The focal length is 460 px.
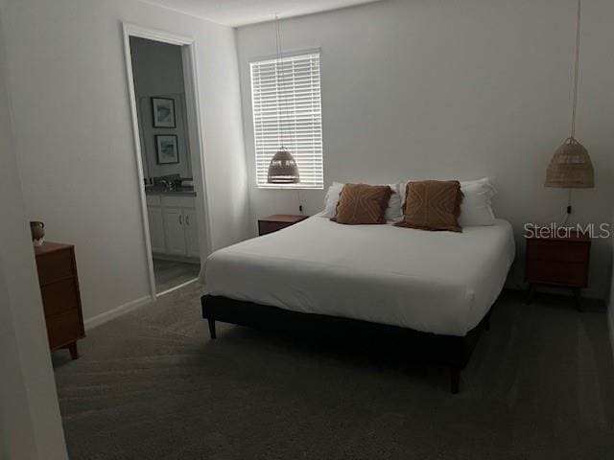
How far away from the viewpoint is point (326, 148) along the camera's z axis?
4844 mm

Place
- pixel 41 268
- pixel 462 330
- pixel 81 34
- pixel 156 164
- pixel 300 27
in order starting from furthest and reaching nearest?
pixel 156 164
pixel 300 27
pixel 81 34
pixel 41 268
pixel 462 330

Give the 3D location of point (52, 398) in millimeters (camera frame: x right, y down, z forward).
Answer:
(-453, 300, 816)

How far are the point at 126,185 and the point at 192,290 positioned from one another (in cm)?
122

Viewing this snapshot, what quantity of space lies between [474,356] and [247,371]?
1.45 m

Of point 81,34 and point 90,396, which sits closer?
point 90,396

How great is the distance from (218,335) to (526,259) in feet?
8.38

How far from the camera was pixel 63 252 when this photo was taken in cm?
297

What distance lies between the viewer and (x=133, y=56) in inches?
228

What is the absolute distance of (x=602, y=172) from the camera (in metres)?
3.66

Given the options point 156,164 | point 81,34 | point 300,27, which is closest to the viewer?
point 81,34

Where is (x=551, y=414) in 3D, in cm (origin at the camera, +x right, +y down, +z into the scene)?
(124, 94, 233)

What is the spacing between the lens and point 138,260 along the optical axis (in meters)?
4.07

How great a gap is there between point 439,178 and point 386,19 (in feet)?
5.17

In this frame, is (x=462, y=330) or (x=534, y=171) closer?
(x=462, y=330)

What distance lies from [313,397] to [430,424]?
64 centimetres

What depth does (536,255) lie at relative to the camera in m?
3.68

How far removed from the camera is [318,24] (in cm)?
462

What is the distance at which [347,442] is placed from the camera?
2.17 metres

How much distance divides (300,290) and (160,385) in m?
1.01

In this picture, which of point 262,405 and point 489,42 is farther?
point 489,42

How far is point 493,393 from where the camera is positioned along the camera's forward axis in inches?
99.3

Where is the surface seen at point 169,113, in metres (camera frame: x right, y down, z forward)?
(-1.79, -1.51, 5.95)
